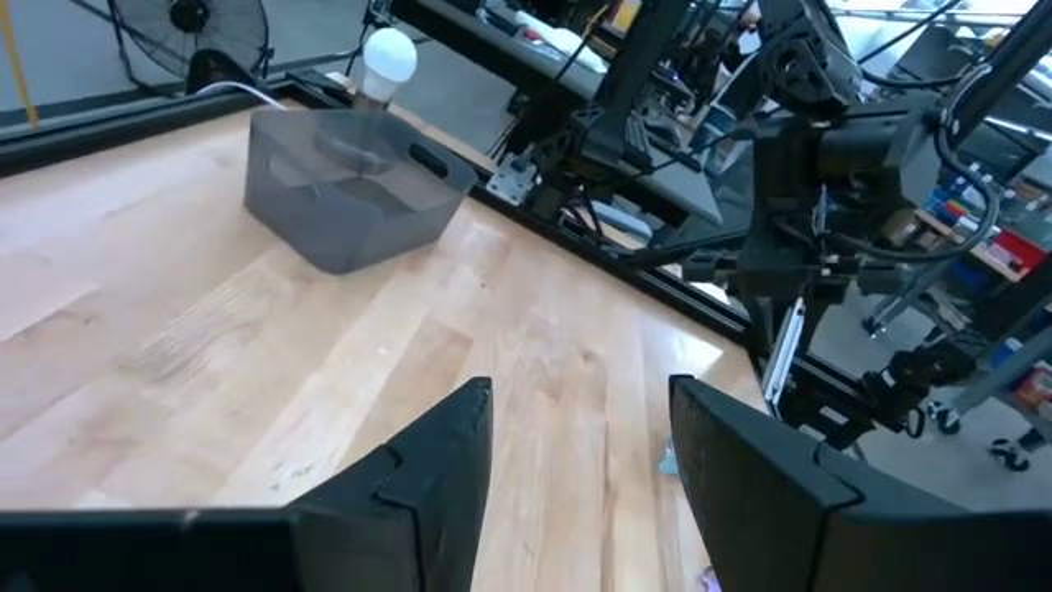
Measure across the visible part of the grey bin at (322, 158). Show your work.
True size ≈ 20.8 cm
Opposite edges: (245, 191), (466, 191)
Size in pixels = 466 - 245 = 221 px
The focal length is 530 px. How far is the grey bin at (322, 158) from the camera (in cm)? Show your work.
Depth = focal length * true size / size in pixels = 530 * 20.8 / 221 = 49.9 cm
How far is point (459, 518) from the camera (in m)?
0.077
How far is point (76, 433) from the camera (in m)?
0.267
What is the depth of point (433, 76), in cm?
336.8
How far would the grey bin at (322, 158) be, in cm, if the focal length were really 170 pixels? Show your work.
Depth = focal length * true size / size in pixels = 170 * 20.8 / 221 = 16.0 cm
